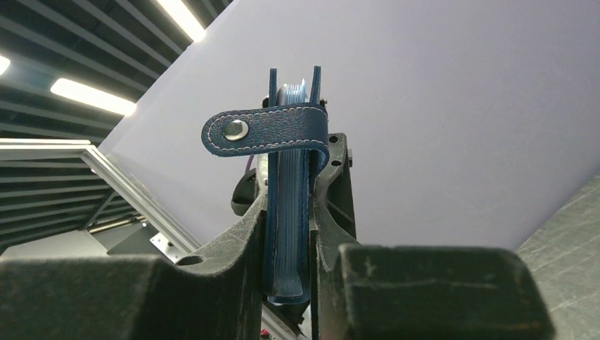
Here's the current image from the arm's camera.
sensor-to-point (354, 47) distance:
0.71 meters.
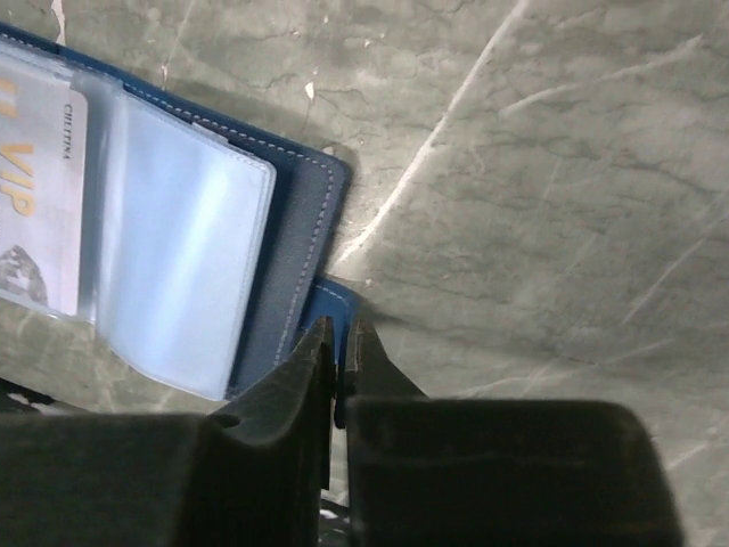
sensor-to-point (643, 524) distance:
0.03 meters.
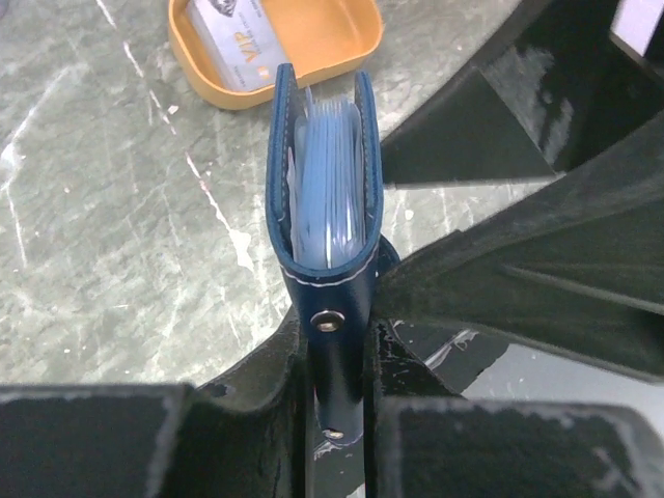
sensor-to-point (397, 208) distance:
0.47 meters.
